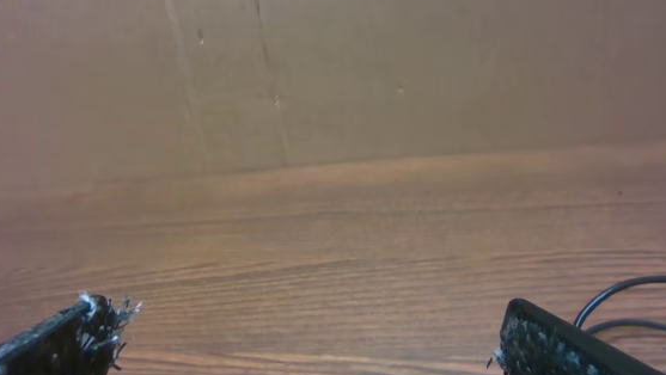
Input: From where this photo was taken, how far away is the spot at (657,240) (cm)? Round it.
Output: Around 38 cm
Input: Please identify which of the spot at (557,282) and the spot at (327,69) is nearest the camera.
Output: The spot at (557,282)
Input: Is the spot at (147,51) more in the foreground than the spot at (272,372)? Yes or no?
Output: No
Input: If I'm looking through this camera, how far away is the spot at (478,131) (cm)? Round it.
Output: Around 60 cm
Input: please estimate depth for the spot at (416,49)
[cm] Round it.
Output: Around 56 cm
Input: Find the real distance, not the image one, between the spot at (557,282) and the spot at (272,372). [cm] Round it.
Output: Around 26 cm
